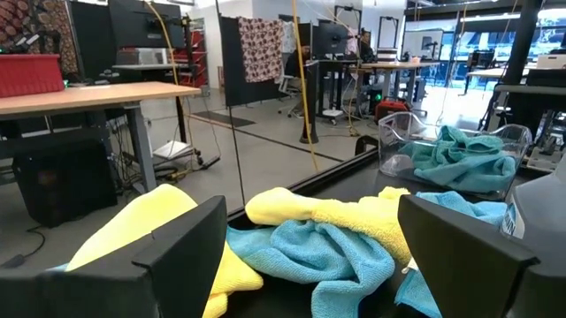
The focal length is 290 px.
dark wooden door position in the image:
not visible
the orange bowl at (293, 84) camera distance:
no orange bowl in this image
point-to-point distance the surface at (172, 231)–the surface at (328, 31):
3.8 m
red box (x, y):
(31, 73)
